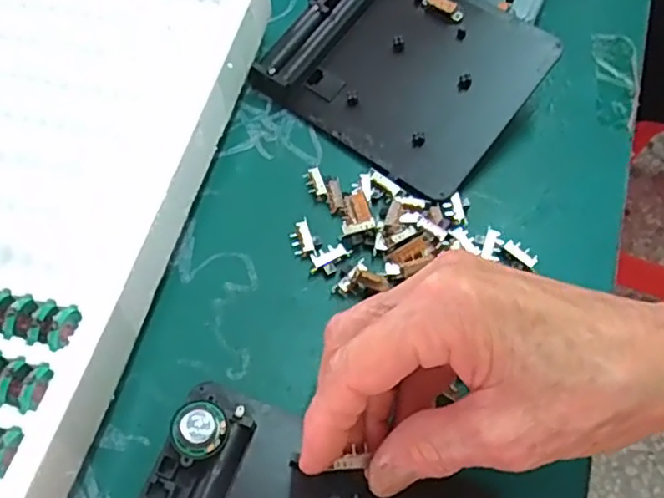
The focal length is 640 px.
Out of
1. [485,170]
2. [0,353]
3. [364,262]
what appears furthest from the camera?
[485,170]

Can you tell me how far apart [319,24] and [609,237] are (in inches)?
7.36

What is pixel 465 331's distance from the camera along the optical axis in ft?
0.618

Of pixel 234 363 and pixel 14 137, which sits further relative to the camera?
pixel 14 137

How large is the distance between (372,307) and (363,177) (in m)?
0.111

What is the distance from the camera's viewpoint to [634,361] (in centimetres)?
18.5

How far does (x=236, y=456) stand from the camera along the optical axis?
0.246 metres

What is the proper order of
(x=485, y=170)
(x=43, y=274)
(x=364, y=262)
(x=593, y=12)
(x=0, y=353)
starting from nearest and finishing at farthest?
1. (x=0, y=353)
2. (x=43, y=274)
3. (x=364, y=262)
4. (x=485, y=170)
5. (x=593, y=12)

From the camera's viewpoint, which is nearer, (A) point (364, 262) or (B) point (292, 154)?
(A) point (364, 262)

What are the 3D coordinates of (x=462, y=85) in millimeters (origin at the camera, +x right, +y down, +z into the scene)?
(68, -86, 338)

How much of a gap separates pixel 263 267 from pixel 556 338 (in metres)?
0.150

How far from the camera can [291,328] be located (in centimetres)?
28.6

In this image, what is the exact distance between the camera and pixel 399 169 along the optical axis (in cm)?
32.7

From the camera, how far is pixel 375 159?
329 mm

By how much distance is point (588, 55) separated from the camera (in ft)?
1.262

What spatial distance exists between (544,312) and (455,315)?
2.7 cm

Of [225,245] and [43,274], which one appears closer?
[43,274]

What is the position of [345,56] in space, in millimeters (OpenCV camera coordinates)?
(7, -107, 353)

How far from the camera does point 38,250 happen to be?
279 millimetres

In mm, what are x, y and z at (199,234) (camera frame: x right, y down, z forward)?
(-65, -7, 308)

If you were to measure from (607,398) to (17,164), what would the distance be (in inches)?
10.84

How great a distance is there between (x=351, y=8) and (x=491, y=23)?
0.251ft

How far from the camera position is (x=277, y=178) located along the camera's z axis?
32.6cm
